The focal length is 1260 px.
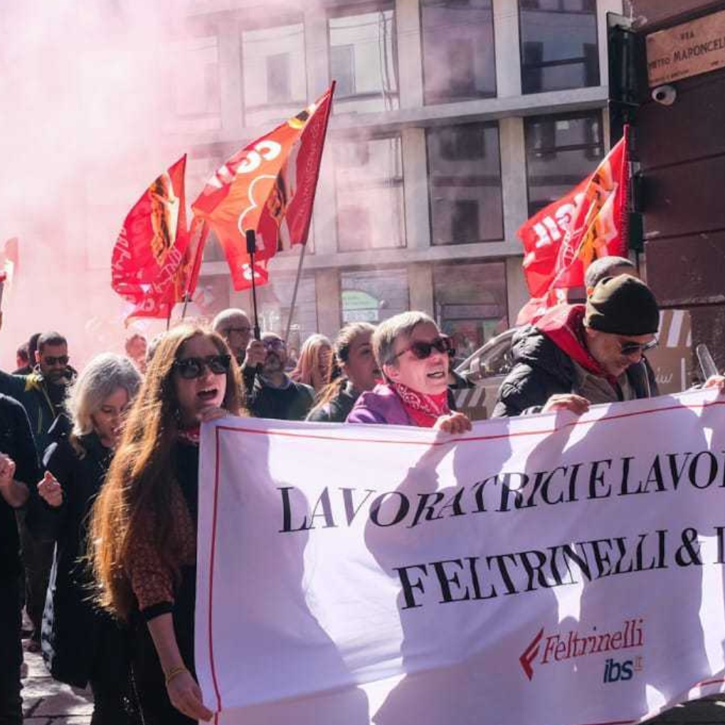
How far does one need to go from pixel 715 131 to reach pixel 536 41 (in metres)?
18.6

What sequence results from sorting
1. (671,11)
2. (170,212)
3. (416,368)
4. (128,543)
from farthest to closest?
(170,212), (671,11), (416,368), (128,543)

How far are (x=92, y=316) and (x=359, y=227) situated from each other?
7.20m

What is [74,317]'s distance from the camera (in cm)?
3143

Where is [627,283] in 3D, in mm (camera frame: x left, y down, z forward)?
(-820, -244, 3844)

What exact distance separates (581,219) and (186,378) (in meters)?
7.49

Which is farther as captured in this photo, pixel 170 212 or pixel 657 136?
pixel 170 212

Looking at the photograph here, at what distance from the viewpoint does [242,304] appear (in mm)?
29290

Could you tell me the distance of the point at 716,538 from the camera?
146 inches

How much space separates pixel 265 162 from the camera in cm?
1096

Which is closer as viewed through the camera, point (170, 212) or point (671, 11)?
point (671, 11)

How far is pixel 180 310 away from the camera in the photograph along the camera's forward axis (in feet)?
91.4

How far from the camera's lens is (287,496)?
11.2ft

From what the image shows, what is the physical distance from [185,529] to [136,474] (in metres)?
0.20

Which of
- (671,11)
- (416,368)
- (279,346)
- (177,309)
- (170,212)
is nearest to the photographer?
(416,368)

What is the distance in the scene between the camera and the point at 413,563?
3.46m

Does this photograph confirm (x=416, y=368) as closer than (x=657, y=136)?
Yes

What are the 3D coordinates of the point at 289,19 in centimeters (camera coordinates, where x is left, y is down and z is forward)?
(170, -793, 2883)

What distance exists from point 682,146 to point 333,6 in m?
20.4

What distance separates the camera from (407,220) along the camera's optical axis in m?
27.8

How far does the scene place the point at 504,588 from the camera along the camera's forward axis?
3511 millimetres

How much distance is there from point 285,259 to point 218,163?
3.52m

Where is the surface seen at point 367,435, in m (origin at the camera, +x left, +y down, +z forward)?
(-0.01, 0.20, 3.51)
